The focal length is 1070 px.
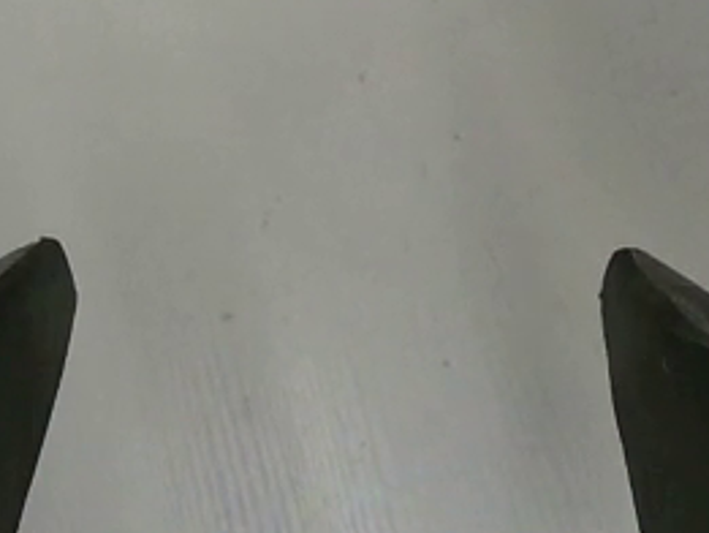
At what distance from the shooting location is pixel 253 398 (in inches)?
13.53

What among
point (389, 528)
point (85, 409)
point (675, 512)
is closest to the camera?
point (675, 512)

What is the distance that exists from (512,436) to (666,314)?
0.208m

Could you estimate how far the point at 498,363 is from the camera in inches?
12.96

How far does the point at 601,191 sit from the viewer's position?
0.328 m

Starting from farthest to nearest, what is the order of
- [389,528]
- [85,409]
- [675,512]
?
[85,409]
[389,528]
[675,512]

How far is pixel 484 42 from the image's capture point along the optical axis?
1.116 ft

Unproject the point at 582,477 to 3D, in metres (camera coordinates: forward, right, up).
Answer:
(0.321, 0.068, -0.062)

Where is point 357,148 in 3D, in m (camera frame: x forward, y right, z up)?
(0.345, 0.001, 0.039)

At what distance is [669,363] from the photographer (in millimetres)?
123

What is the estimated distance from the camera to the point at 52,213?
365 millimetres

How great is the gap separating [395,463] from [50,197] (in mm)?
147

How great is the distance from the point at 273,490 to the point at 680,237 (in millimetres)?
148

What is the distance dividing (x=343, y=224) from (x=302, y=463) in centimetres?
7.5

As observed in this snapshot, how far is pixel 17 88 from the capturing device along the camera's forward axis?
14.68 inches

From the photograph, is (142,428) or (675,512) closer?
(675,512)

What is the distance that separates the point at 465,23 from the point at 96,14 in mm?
131

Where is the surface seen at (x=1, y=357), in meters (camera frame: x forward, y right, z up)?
(0.127, -0.041, -0.010)

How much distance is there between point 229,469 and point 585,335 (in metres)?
0.118

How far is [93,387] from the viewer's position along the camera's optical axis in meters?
0.355

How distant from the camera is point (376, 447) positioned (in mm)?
334
